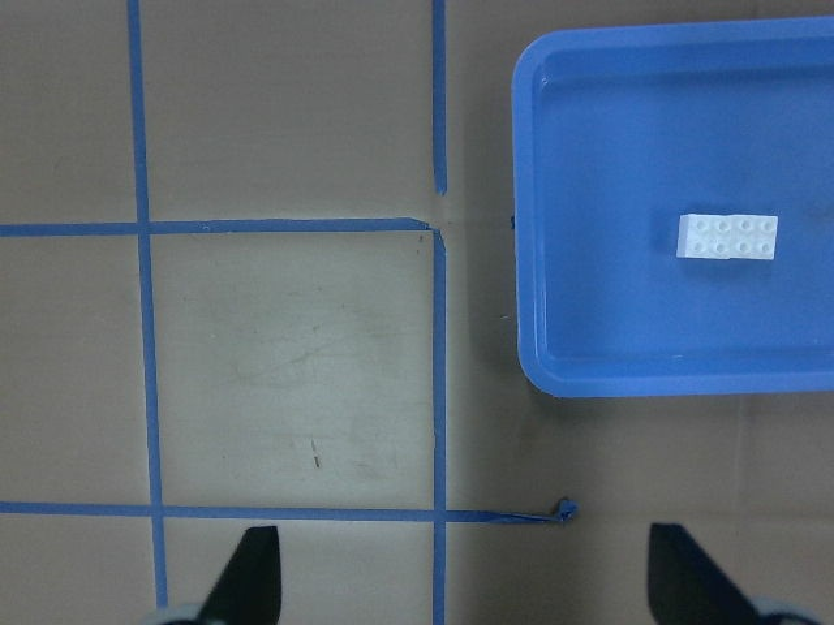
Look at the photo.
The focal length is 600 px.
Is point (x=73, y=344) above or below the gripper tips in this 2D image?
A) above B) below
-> A
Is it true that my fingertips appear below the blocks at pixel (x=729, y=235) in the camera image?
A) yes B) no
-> A
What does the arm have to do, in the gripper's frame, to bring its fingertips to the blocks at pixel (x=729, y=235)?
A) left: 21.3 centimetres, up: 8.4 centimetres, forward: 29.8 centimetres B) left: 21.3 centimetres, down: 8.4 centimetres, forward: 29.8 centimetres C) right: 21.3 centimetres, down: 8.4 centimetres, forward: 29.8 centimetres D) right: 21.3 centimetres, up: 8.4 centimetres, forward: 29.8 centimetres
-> D
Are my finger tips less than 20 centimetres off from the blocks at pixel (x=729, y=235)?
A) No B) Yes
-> A
